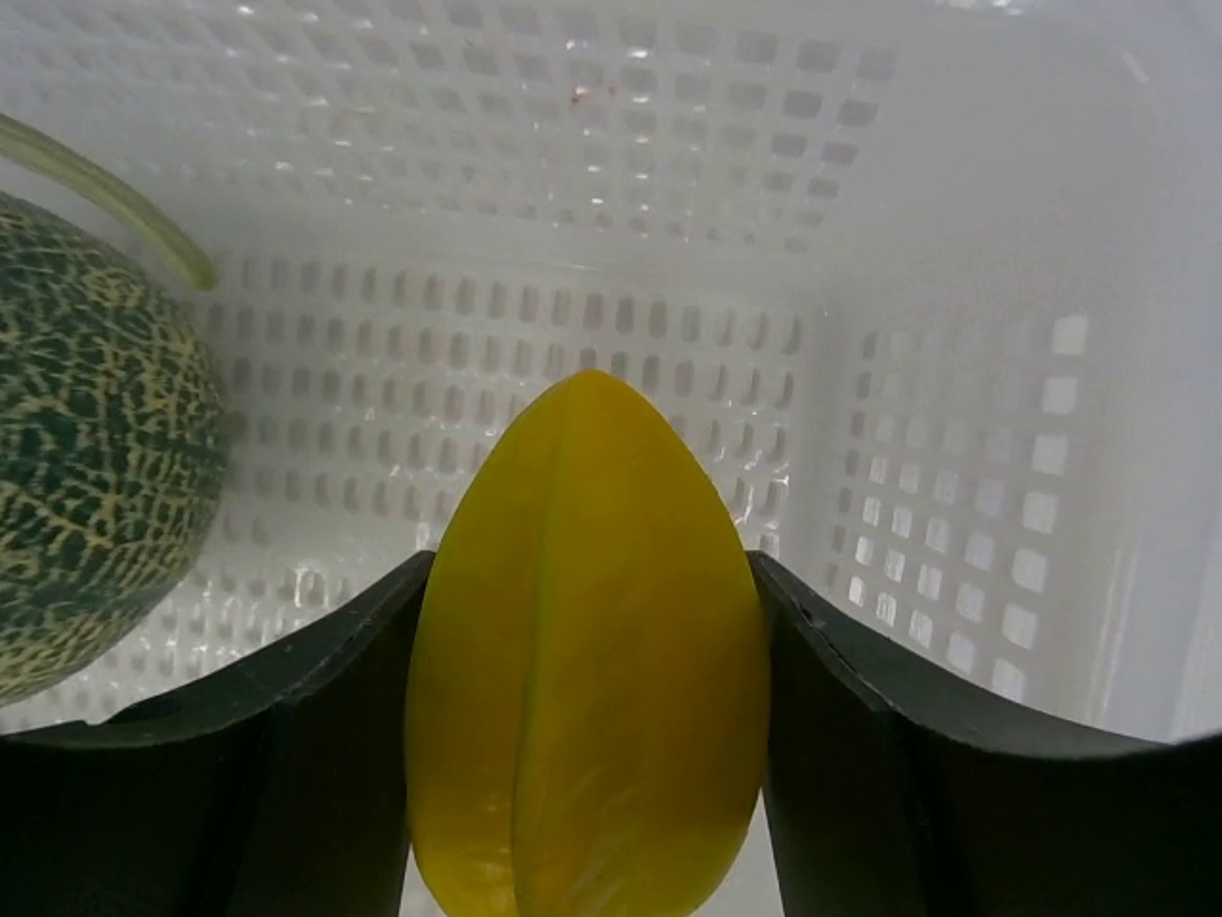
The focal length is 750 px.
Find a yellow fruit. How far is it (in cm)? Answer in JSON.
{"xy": [587, 682], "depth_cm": 10.6}
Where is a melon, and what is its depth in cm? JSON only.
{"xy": [111, 392], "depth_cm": 14.9}
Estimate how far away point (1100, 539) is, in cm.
11.7
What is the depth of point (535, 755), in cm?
10.3
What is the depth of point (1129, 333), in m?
0.114
